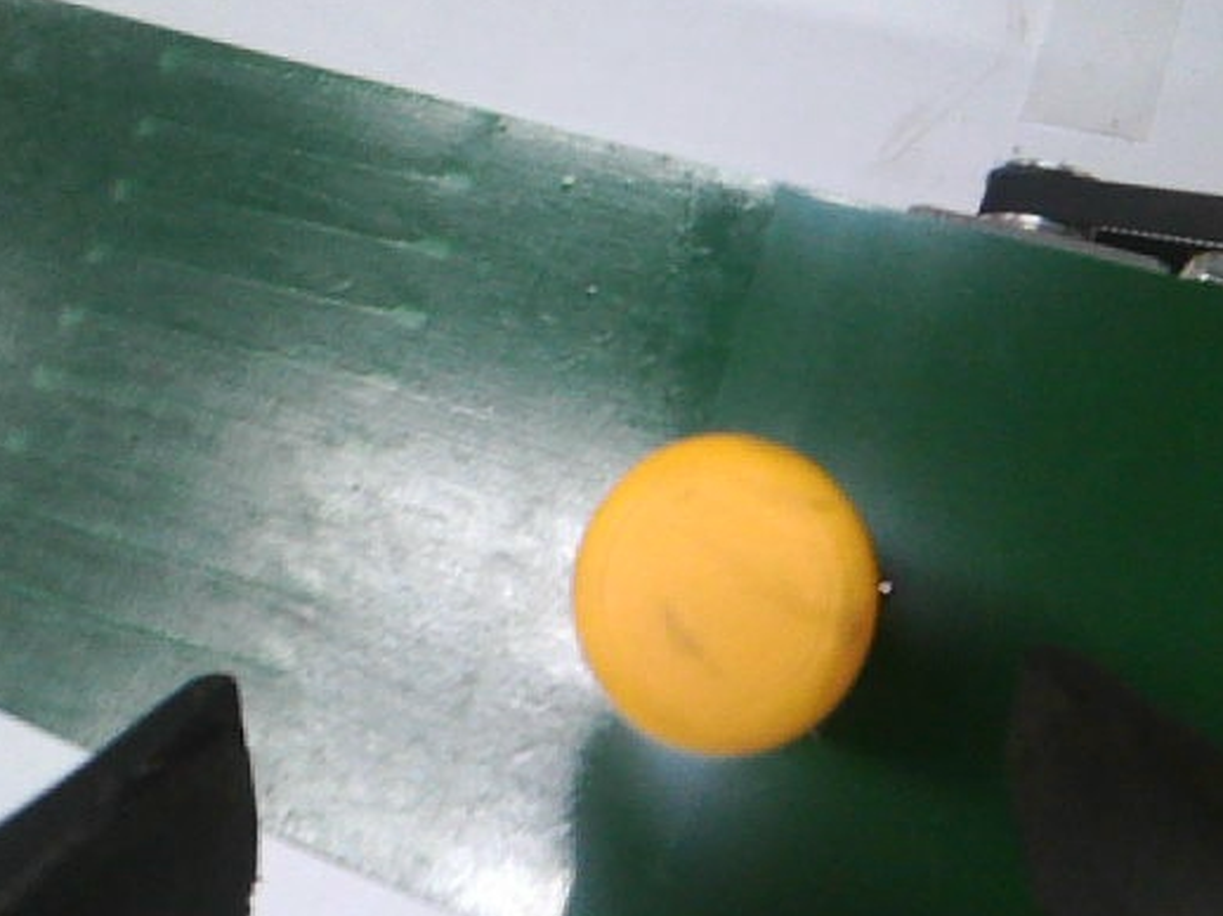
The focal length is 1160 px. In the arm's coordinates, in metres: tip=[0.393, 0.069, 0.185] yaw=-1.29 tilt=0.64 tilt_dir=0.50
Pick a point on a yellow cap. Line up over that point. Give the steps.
Yellow cap: pixel (726, 593)
Where the gripper would land: (692, 754)
Gap right in the image ≈ 0.006 m
Gap up in the image ≈ 0.020 m
Image right, in the arm's axes = (cos(yaw), sin(yaw)) = (cos(-1.29), sin(-1.29)) = (0.277, -0.961)
Image up, in the arm's axes = (-sin(yaw), cos(yaw)) = (0.961, 0.277)
Move = gap right · image right + gap up · image up = 0.006 · (0.277, -0.961) + 0.020 · (0.961, 0.277) = (0.021, 0.000) m
New position = tip + move = (0.393, 0.069) + (0.021, 0.000) = (0.414, 0.069) m
Length of the move = √(0.021² + 0.000²) = 0.021 m
Already lined up (within 0.02 m)? 0.021 ≥ 0.02, so no
